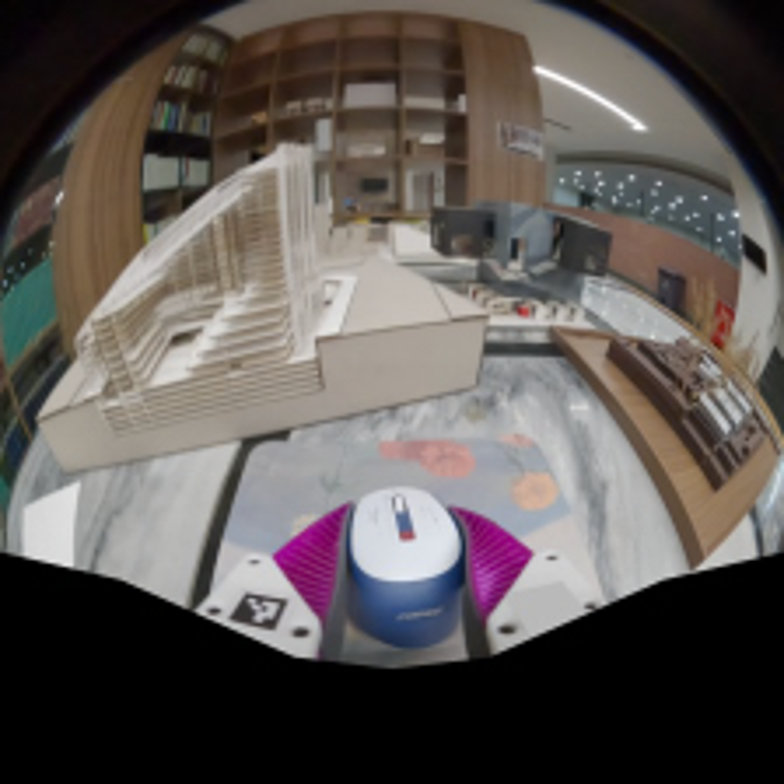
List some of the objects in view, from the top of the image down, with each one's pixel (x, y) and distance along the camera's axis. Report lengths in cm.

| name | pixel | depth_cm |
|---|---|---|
| book | [194, 173] | 146.2 |
| white architectural model | [236, 323] | 21.7 |
| floral mouse pad | [281, 488] | 22.1 |

